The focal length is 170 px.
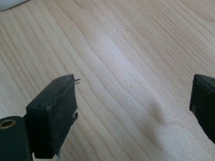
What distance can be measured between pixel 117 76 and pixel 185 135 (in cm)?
7.1

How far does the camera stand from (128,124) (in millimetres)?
134

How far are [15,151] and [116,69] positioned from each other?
0.103 meters

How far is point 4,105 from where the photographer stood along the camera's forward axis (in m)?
0.137

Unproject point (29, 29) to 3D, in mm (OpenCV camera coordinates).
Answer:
(-69, -45, 156)

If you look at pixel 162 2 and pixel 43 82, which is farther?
pixel 162 2

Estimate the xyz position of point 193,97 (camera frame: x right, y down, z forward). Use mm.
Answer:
(49, 10, 95)

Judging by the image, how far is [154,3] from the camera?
0.544 feet

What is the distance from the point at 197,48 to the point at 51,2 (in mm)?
144

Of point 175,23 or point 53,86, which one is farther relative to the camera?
point 175,23

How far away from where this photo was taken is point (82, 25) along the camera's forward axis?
0.518ft

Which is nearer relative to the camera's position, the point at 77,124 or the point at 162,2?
the point at 77,124

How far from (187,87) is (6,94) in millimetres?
146

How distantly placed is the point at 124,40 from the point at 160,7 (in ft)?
0.172

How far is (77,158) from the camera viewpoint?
0.416 feet

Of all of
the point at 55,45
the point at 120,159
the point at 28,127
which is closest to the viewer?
the point at 28,127

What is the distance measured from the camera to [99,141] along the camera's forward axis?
130 mm

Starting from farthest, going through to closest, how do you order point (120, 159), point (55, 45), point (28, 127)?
1. point (55, 45)
2. point (120, 159)
3. point (28, 127)

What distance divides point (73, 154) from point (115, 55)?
8.5 centimetres

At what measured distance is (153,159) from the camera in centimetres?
12.7

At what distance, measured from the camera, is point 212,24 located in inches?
6.31

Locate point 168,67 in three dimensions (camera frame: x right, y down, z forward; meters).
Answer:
(0.054, -0.012, 0.147)

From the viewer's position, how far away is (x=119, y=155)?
12.8 cm
